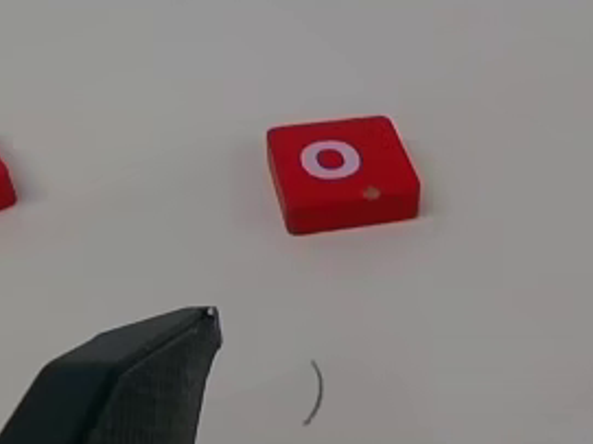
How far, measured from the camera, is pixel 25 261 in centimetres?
19.5

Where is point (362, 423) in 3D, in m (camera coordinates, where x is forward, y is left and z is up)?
(0.158, -0.012, -0.037)

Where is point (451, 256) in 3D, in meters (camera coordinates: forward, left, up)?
(0.193, -0.035, -0.008)

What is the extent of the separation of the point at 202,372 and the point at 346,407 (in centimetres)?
6.6

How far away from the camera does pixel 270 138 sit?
0.211 m

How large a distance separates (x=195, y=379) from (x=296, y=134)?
0.121m

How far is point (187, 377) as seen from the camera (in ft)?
0.308

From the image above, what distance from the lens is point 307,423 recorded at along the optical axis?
158 mm

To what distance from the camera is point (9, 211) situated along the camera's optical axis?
0.207 metres

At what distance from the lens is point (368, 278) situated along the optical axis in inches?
7.42

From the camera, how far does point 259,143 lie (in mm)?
225

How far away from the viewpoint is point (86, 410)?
0.074 m

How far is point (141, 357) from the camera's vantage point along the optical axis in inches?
3.27

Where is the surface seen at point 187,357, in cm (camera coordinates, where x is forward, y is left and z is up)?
(9.4, 1.1, -1.4)
